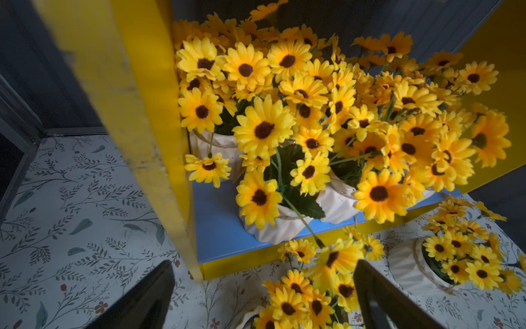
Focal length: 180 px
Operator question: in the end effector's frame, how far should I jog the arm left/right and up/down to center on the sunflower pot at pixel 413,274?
right 0.283 metres, then down 0.240 metres
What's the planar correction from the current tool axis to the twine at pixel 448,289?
right 0.318 metres, then down 0.234 metres
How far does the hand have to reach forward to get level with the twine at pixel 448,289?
about 0.128 metres
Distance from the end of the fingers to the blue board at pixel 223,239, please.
about 0.137 metres
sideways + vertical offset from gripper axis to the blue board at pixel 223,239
left 0.047 metres, then down 0.086 metres
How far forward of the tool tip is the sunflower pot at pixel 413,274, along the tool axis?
about 0.157 metres
